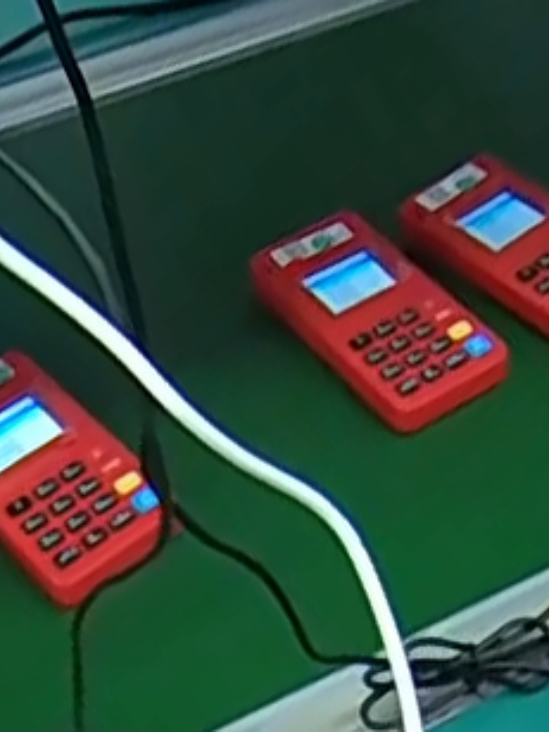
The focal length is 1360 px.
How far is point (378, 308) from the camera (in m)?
0.612
